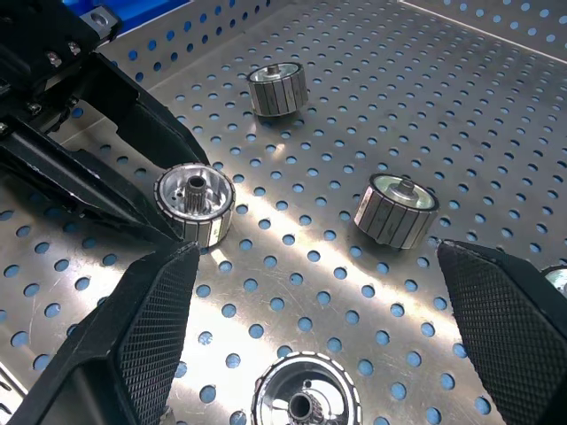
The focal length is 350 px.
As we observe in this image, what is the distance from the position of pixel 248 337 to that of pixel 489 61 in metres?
0.331

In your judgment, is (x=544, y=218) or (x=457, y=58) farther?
(x=457, y=58)

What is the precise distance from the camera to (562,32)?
1.054ft

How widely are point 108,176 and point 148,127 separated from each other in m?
0.048

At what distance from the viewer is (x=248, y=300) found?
0.557ft

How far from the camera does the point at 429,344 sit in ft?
0.539

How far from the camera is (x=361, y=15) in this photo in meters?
0.348

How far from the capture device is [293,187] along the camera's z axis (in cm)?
21.4

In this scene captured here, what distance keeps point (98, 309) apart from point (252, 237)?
0.126 m

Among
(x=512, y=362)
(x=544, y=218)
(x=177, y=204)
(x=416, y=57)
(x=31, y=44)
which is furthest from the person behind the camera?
(x=416, y=57)

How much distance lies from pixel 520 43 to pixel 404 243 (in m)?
0.308

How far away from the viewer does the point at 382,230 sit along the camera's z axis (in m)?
0.172

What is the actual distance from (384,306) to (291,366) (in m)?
0.060

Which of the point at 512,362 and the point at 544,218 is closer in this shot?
the point at 512,362

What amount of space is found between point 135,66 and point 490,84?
0.287 meters

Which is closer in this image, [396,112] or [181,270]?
[181,270]

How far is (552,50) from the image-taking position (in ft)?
1.099

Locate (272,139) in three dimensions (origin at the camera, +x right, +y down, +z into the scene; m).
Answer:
(-0.004, -0.049, 0.234)

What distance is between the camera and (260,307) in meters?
0.169

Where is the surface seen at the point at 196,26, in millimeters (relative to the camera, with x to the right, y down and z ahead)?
(-60, -136, 254)

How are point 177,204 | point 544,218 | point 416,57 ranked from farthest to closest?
point 416,57 > point 544,218 > point 177,204

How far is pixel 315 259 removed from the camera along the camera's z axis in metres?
0.188

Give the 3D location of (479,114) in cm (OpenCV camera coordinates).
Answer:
(15.9, -7.7, 27.2)
